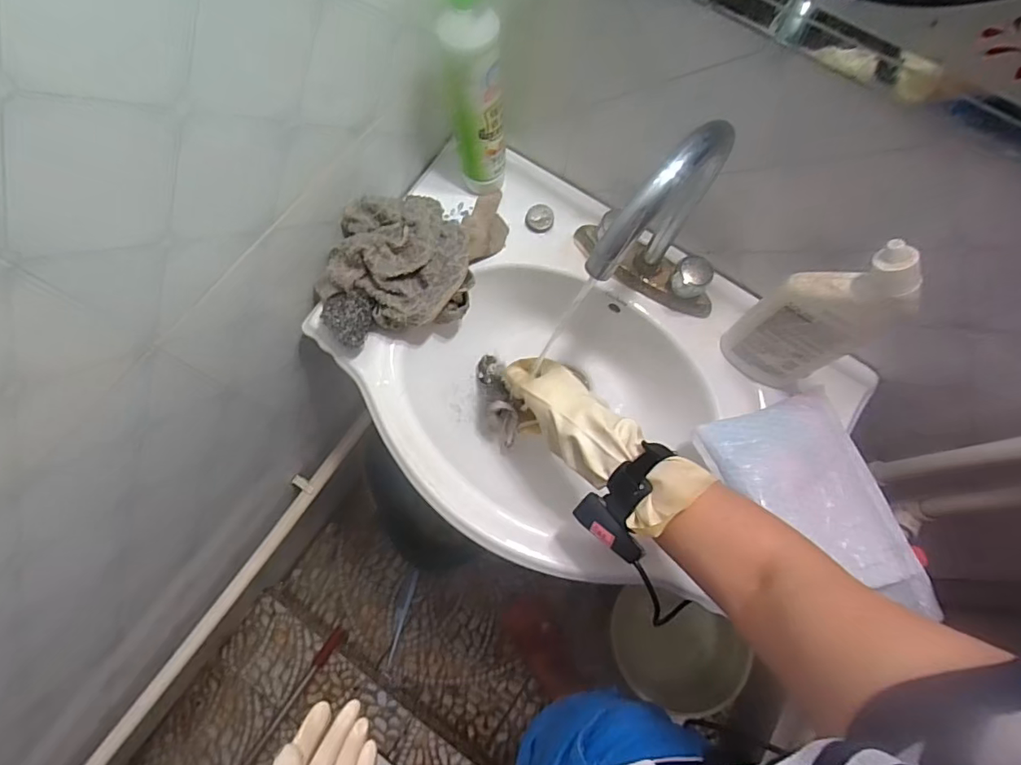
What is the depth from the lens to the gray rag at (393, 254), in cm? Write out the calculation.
Edge pixels: (317, 285), (470, 285)
Physical size parallel to the image plane ~ 17.5 cm
Size in pixels = 470 - 317 = 153 px
Focal length ~ 520 px
Distance from the camera = focal length * physical size / size in pixels = 520 * 17.5 / 153 = 59.5 cm
